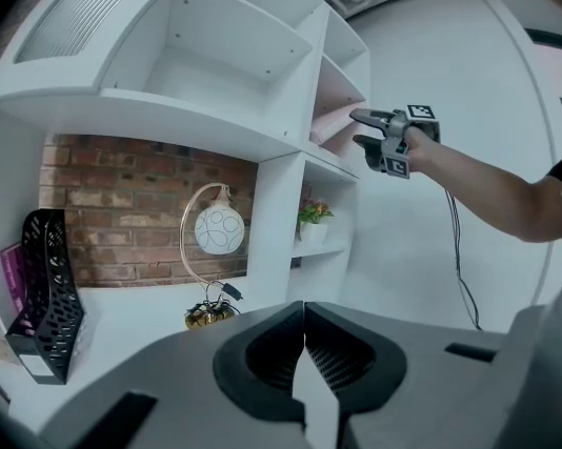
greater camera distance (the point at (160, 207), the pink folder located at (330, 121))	The point at (160, 207).
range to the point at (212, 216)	0.376 meters.
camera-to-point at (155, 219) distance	0.451 meters.
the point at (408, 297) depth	0.448 meters.
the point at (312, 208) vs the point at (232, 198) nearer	The point at (312, 208).
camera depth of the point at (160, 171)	0.434 meters.
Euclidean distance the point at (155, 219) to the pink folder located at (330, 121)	0.603 meters.
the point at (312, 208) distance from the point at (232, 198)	0.306 meters.
